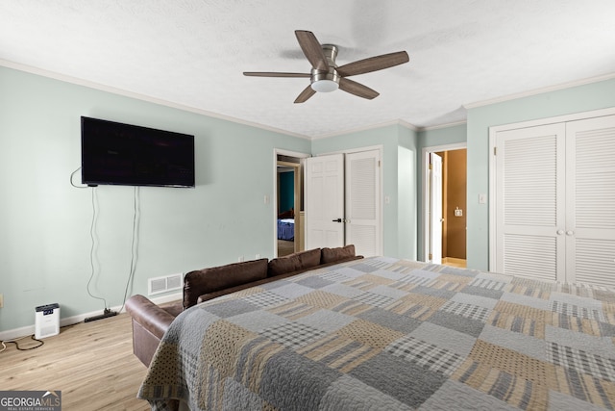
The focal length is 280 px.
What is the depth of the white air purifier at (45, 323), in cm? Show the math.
Edges: (47, 304), (47, 337)
Physical size ≈ 29.5 cm
Size in the image = 337 - 304 = 33 px
Depth = focal length · physical size / size in the image = 280 · 29.5 / 33 = 250.3 cm
